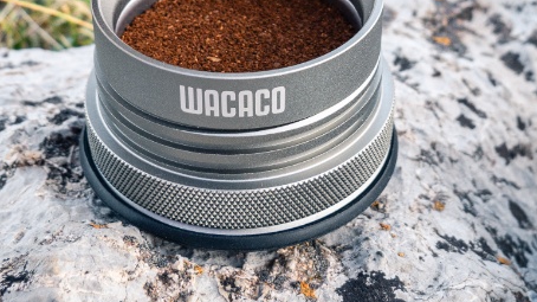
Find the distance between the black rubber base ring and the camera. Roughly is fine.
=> Approximately 14 inches
